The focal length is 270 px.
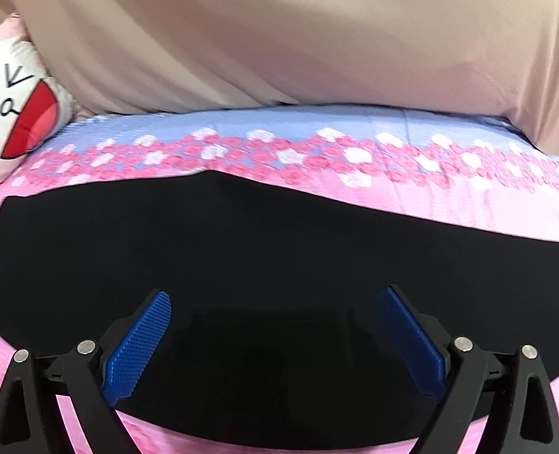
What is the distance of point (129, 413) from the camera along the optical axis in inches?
4.73

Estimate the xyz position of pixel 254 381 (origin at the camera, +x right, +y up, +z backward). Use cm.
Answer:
(-1.4, -9.1, -14.0)

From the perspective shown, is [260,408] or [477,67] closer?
[260,408]

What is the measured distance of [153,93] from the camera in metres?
0.414

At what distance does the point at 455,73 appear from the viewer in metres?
0.302

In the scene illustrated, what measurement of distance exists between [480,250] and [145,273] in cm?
30.4

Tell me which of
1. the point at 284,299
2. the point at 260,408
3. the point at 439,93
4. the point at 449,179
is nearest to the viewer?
the point at 260,408

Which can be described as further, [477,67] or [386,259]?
[477,67]

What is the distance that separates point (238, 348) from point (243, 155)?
257mm

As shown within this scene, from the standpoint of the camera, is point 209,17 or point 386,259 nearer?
point 386,259

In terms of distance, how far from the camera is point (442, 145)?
0.365 metres

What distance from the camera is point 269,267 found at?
7.77 inches

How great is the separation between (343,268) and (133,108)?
19.98 inches

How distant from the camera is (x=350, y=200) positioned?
0.922 ft

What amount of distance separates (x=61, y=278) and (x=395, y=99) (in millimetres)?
510

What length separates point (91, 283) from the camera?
180mm

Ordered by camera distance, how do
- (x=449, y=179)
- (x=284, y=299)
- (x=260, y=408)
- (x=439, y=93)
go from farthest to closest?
(x=439, y=93)
(x=449, y=179)
(x=284, y=299)
(x=260, y=408)

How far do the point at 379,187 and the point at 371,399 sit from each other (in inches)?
9.13

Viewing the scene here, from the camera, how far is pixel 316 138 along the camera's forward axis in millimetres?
375

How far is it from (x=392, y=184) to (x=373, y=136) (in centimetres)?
11.8

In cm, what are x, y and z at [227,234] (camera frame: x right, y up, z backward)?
(-4.3, -0.6, -21.8)

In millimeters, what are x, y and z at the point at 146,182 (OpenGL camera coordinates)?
(-141, 45, -258)

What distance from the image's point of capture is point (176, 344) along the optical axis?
0.154 meters
